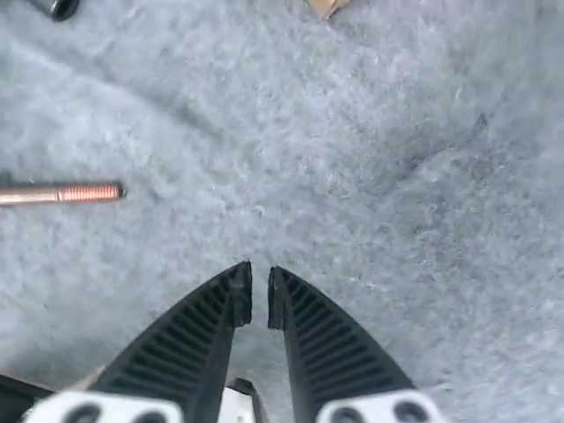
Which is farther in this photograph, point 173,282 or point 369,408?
point 173,282

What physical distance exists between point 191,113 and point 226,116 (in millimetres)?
18

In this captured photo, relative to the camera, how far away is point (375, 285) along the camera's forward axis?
241 millimetres

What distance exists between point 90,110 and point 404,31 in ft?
0.55

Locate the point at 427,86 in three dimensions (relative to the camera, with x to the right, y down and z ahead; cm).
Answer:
(7.7, -6.6, 21.4)

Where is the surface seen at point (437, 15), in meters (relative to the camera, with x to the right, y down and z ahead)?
(0.079, -0.100, 0.206)

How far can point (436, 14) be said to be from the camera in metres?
0.21

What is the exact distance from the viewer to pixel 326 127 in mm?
217

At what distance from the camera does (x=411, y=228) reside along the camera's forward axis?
233mm

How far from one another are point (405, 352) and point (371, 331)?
0.095 feet

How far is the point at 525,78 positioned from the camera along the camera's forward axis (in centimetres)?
21.6

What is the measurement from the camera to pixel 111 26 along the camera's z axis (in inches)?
7.84

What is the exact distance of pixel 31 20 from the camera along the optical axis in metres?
0.20

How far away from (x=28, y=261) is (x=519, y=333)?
29.6 centimetres

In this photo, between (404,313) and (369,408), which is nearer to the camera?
(369,408)

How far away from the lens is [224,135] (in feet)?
0.70

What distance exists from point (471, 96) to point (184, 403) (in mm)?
208

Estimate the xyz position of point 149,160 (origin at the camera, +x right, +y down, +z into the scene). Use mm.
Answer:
(-71, -27, 216)

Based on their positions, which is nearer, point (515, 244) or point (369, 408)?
point (369, 408)

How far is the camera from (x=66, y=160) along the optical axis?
0.702ft

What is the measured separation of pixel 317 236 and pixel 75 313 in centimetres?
14.8
